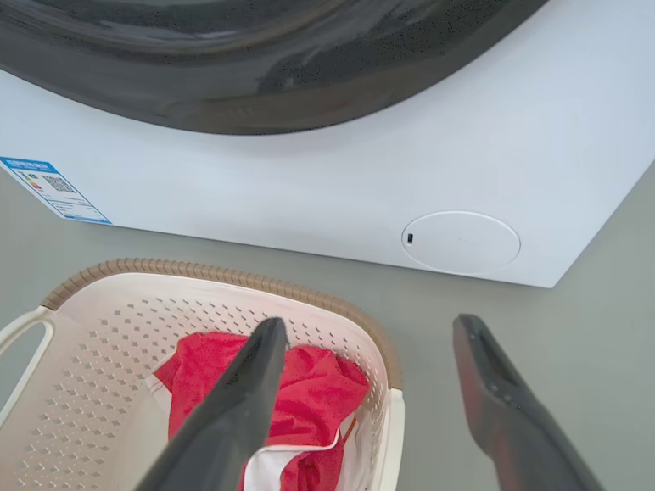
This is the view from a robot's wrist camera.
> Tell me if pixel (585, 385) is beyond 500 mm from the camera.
no
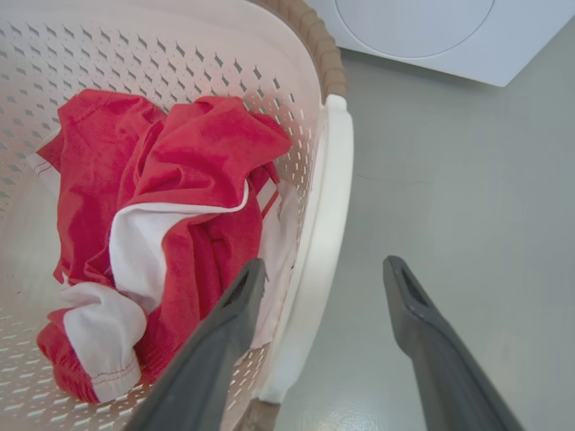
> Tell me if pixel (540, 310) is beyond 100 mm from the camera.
yes
